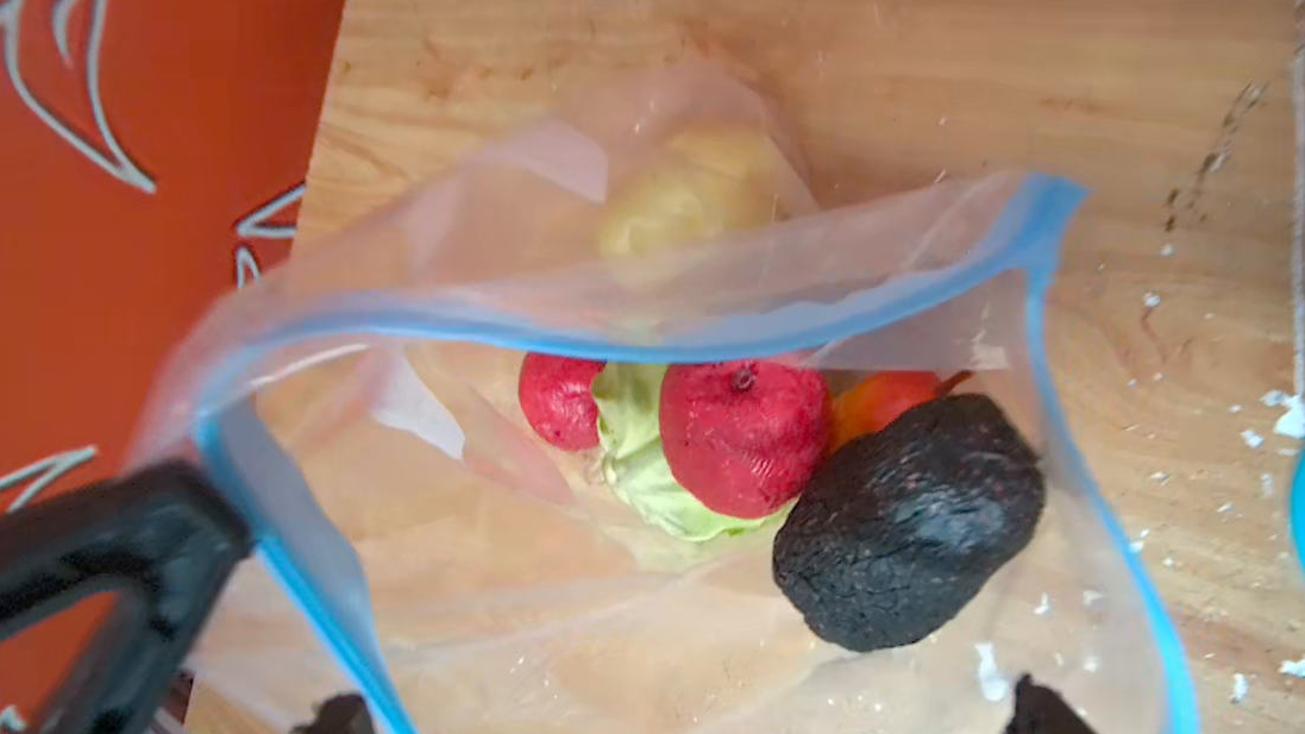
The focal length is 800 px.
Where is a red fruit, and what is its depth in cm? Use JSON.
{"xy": [741, 413], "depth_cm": 24.5}
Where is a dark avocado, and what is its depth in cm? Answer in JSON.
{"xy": [916, 513], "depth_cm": 21.0}
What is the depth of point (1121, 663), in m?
0.295
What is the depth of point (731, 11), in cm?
41.2
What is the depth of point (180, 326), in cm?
55.5
